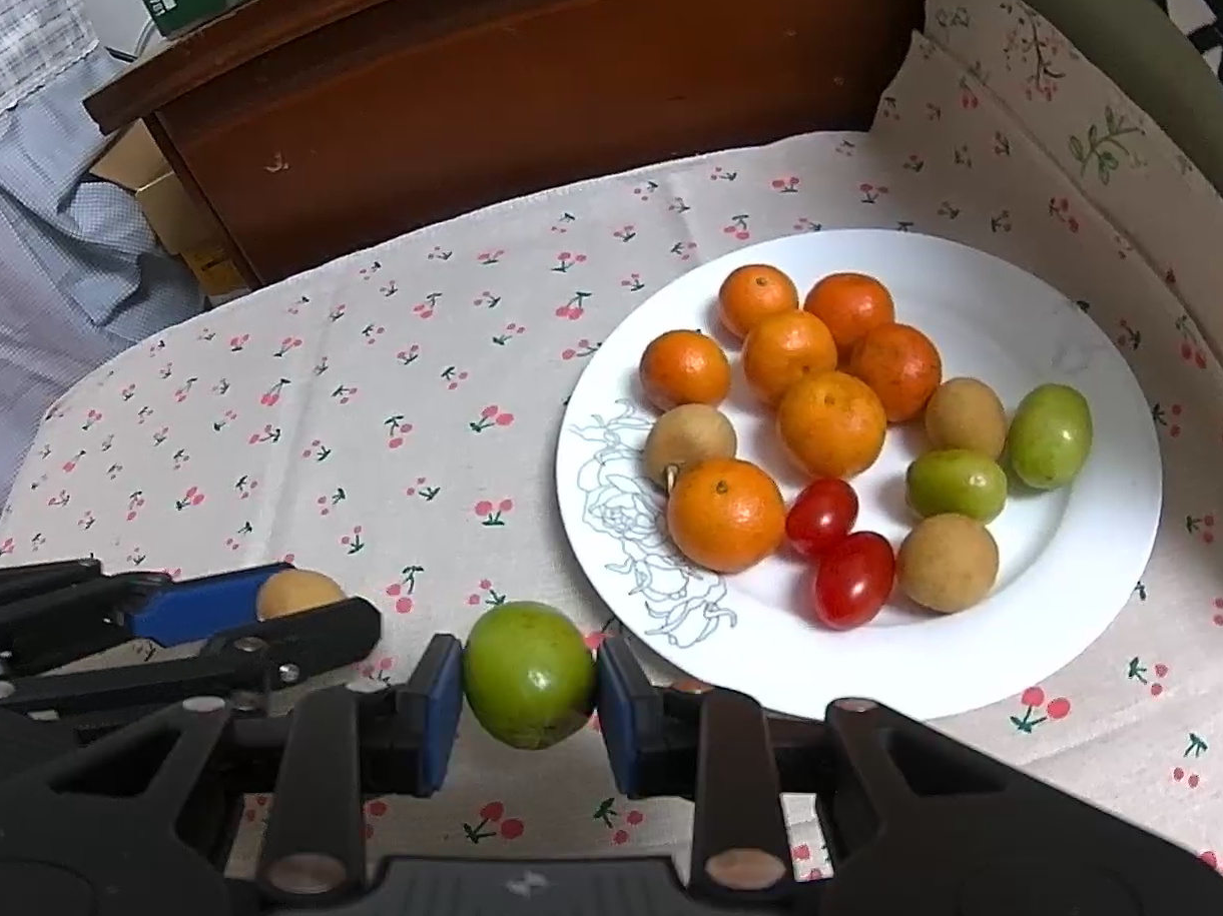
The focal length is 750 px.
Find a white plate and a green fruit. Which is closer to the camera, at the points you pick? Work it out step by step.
White plate: at (1066, 326), depth ≈ 21.4 cm
Green fruit: at (529, 674), depth ≈ 13.1 cm
Compare the depths: 13.1 < 21.4
Closer to the camera: green fruit
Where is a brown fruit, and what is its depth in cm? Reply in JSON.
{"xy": [295, 592], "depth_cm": 20.8}
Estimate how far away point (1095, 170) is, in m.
0.191
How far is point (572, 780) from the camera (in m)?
0.196
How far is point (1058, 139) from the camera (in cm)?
20.7
